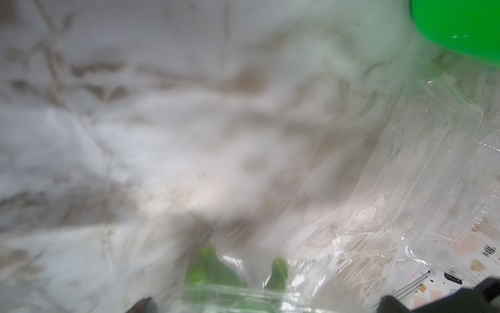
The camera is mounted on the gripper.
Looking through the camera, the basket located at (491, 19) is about 10.3 centimeters away.
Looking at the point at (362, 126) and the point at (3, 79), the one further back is the point at (362, 126).
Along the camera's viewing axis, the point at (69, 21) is 8.1 centimeters out.
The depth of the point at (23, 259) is 9.8 centimeters.
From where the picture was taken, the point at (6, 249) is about 9.4 centimeters away.
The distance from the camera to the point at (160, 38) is 9.3 centimeters.
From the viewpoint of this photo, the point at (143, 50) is 9.2 centimeters away.
